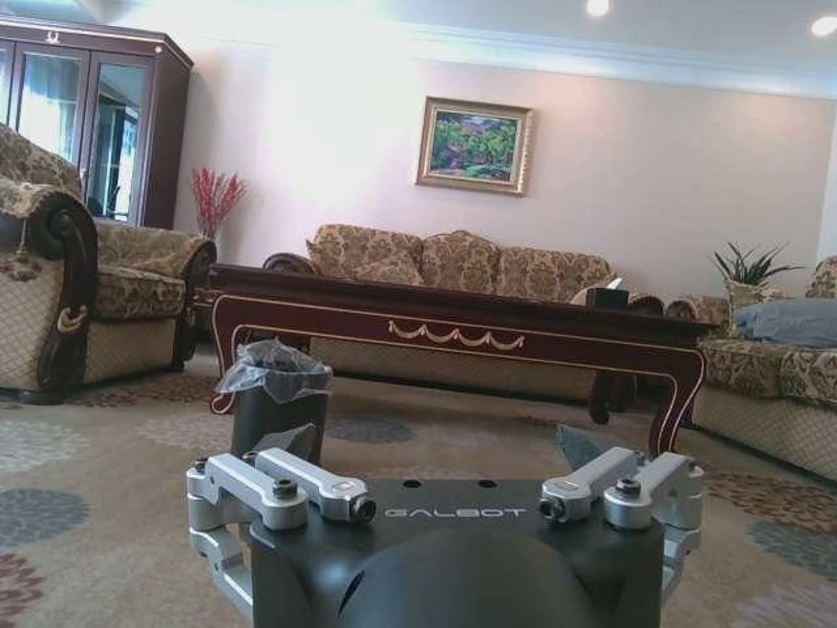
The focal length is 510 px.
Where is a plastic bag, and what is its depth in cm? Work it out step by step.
Location: (294, 378)
Edges: (235, 363), (330, 379)
Apparent size = sqrt((330 - 235)**2 + (379 - 363)**2) = 96 px
True size ~ 22.3 cm
Depth = focal length * true size / apparent size = 510 * 22.3 / 96 = 118.5 cm
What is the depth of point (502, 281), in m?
3.49
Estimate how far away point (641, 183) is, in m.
3.77
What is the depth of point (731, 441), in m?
2.31
